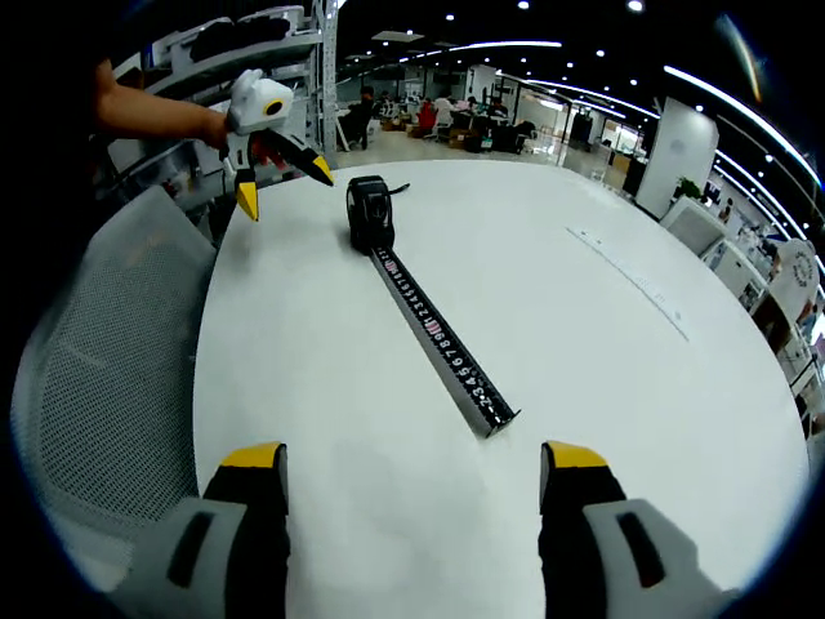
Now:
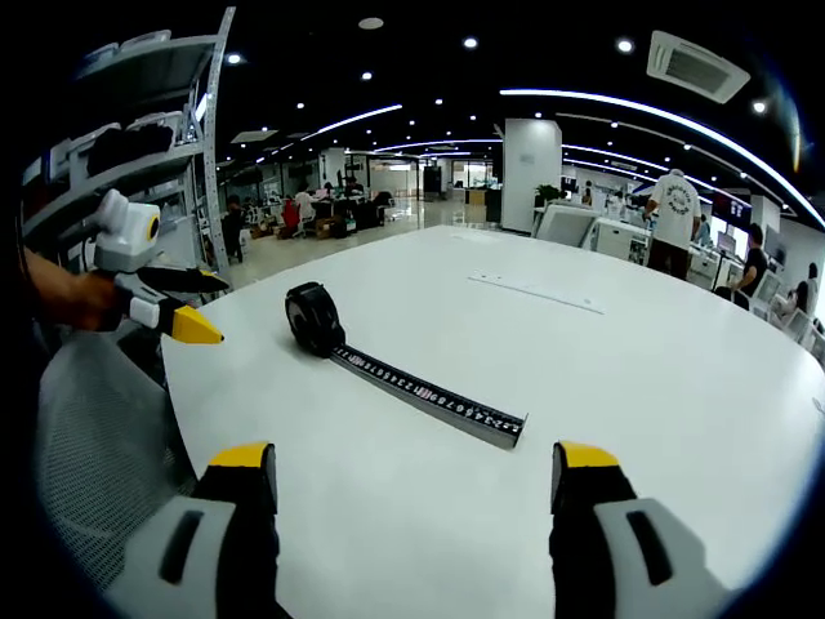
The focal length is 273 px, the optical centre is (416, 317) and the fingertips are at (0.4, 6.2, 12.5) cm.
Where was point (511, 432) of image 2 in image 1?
[492, 420]
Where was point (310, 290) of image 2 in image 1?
[367, 183]
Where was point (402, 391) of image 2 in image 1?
[414, 316]
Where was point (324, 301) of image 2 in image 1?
[378, 197]
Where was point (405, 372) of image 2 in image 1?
[426, 296]
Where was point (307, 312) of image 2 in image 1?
[358, 204]
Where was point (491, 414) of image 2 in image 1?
[485, 387]
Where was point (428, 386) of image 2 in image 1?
[441, 321]
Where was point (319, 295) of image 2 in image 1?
[373, 190]
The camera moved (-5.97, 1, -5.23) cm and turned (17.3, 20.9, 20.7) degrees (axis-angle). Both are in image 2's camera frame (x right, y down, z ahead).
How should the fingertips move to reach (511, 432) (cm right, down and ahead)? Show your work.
Same point in image 1: (492, 420)
Lens distortion: too large to triangulate
Depth ≈ 21.1 cm
Right of the camera ≈ 8.2 cm
Down from the camera ≈ 9.9 cm
From the fingertips = (right, down, depth) - fingertips = (8.2, 9.9, 21.1) - (0.4, 6.2, 12.5) = (7.8, 3.7, 8.6) cm
Between the fingers? no
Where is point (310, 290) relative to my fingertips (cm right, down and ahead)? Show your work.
Same point in image 1: (367, 183)
Lens distortion: small
Corrected for the turn = (367, 183) rotated by (-17.3, -20.9, -20.7) degrees = (228, 306)
Shift in x = 228 - 310 = -82 px
Pixels from centre = 228 - 416 = -188 px
Depth = (focal length * move right - pixels from centre * move ahead) / shift = (273 * (-5.97) - (-188) * (-5.23)) / (-82) = (-1629.81 - 983.24) / (-82) = -2613.05 / (-82) = 31.9 cm
Right of the camera ≈ -13.2 cm
Down from the camera ≈ -3.4 cm
From the fingertips = (right, down, depth) - fingertips = (-13.2, -3.4, 31.9) - (0.4, 6.2, 12.5) = (-13.6, -9.6, 19.4) cm
Between the fingers? no
